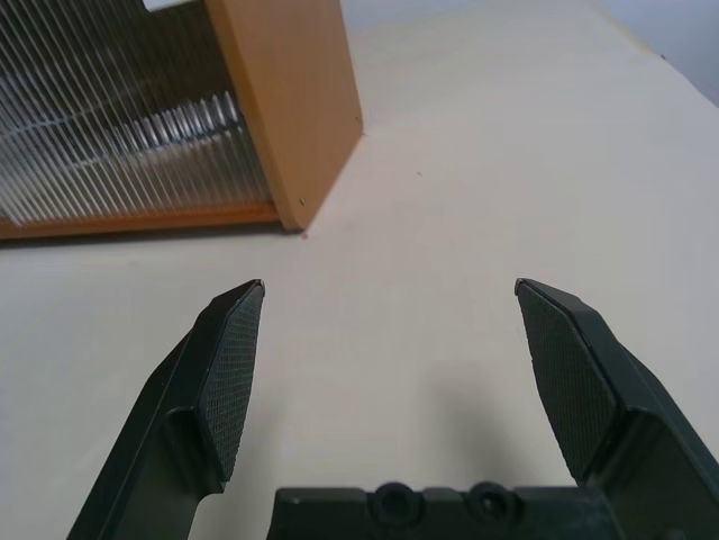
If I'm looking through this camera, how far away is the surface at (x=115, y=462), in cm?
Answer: 6.1 cm
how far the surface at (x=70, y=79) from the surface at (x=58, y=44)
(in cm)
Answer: 1.7 cm
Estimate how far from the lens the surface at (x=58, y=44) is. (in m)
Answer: 0.226 m
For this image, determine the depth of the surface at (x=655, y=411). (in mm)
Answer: 65 mm
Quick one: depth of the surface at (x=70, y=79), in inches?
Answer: 9.3 in
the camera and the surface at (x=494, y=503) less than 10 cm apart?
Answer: Yep
